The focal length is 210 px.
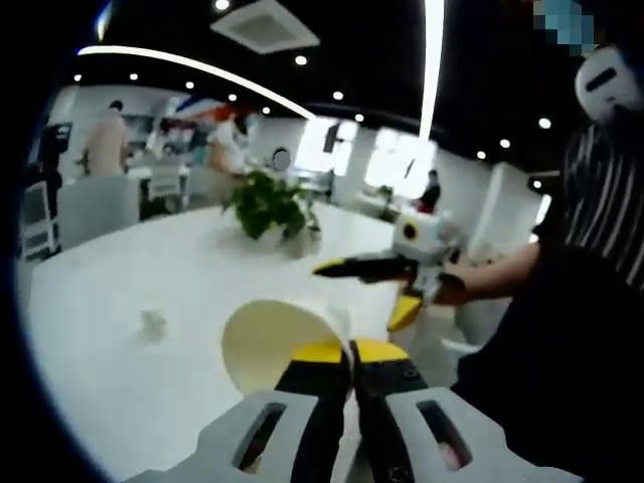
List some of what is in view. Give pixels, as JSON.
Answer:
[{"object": "table", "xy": [132, 282]}, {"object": "white paper cup", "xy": [273, 340]}]

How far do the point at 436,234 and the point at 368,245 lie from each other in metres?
1.006

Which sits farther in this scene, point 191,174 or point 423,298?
point 191,174

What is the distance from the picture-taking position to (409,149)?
17.145 feet

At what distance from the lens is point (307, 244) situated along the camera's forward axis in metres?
0.885

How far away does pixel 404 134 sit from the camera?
5152 mm

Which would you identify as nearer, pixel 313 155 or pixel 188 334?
pixel 188 334

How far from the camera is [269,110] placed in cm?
568.4

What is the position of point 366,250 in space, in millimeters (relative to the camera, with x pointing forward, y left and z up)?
(1179, -121, -13)

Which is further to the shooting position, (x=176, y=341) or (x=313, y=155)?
(x=313, y=155)

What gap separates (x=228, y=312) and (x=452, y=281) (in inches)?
19.96

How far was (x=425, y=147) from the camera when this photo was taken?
508.8 centimetres

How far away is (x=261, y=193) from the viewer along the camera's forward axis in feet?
2.395

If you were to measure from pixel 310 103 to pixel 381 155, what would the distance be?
2.449 metres

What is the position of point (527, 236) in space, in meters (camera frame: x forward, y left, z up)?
(3.669, -4.292, 0.253)

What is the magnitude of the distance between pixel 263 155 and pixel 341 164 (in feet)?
8.690

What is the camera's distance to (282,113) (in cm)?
566.6

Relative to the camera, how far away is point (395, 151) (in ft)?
17.513
